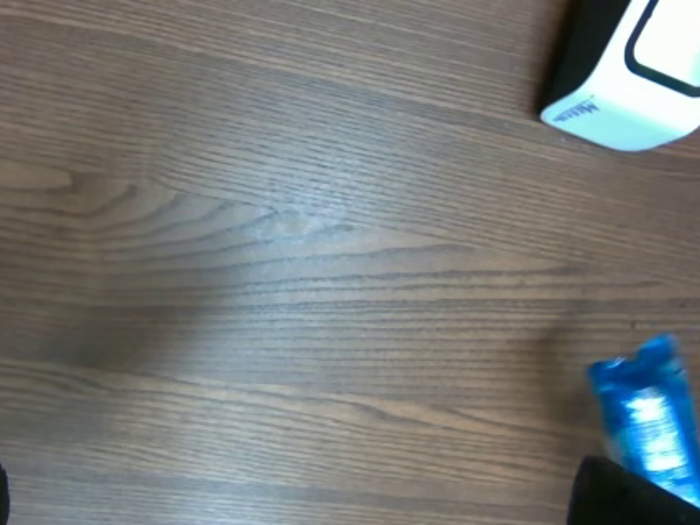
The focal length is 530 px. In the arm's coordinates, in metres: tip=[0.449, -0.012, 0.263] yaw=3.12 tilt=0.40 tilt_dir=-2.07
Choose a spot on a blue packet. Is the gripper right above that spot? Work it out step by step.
Blue packet: pixel (641, 386)
Spot straight below the gripper: (203, 306)
Error right in the picture: about 0.268 m
Error up in the picture: about -0.043 m
Picture right, in the arm's axes = (cos(yaw), sin(yaw)) = (cos(3.12), sin(3.12)) = (-1.000, 0.022)
Picture up, in the arm's axes = (-sin(yaw), cos(yaw)) = (-0.022, -1.000)
Move = error right * picture right + error up * picture up = 0.268 * (-1.000, 0.022) + (-0.043) * (-0.022, -1.000) = (-0.267, 0.049) m
Goal = tip + move = (0.449, -0.012) + (-0.267, 0.049) = (0.182, 0.037) m
Length of the move = sqrt((-0.267)^2 + 0.049^2) = 0.271 m
Lined up (within 0.02 m)? 0.271 >= 0.02, so no
